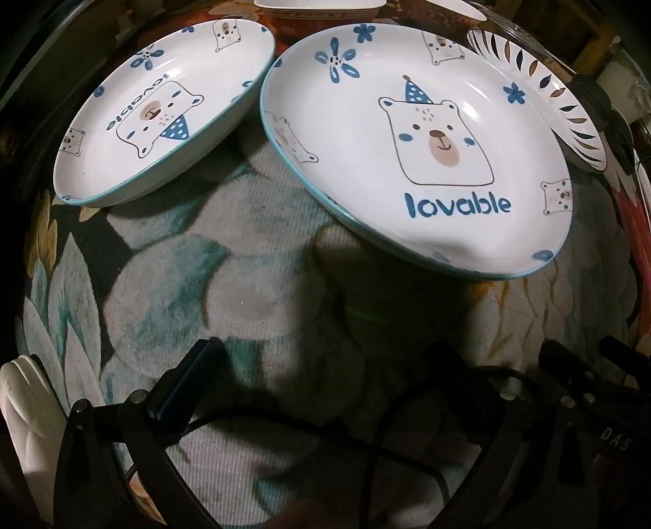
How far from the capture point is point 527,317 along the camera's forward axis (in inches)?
4.46

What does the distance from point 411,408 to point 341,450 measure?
41mm

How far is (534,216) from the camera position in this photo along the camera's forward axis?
0.10 m

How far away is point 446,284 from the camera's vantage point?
0.12 m

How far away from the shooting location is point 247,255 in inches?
4.60

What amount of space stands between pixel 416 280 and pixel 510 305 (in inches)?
2.53

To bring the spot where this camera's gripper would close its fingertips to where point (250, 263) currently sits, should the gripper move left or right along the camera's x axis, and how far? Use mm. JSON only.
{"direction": "left", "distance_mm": 35}

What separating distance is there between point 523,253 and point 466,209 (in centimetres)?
3.9

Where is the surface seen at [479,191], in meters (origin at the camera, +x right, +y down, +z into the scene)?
(0.088, -0.045, 0.118)

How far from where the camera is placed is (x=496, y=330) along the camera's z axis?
0.11 m

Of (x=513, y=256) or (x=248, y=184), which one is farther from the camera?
(x=248, y=184)

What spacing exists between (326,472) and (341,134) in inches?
7.01

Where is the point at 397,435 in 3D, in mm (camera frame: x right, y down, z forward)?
(36, 82, 102)

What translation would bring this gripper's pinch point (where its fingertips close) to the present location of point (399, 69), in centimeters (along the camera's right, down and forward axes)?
(5.5, -18.1, 0.2)

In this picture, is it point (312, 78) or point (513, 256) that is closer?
point (513, 256)

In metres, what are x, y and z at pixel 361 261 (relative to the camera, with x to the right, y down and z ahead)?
(0.018, -0.004, 0.117)

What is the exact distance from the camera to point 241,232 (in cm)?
11.9

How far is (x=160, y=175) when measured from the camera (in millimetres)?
94

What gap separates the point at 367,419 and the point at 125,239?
170 mm

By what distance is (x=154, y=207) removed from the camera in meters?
0.12

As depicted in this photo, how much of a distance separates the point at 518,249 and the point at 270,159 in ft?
0.46

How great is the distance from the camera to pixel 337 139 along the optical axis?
119 millimetres

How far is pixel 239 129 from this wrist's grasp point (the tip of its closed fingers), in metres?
0.13

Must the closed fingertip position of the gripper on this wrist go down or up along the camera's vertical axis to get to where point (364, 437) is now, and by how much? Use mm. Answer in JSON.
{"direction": "down", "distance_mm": 46}

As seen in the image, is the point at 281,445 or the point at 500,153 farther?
the point at 500,153
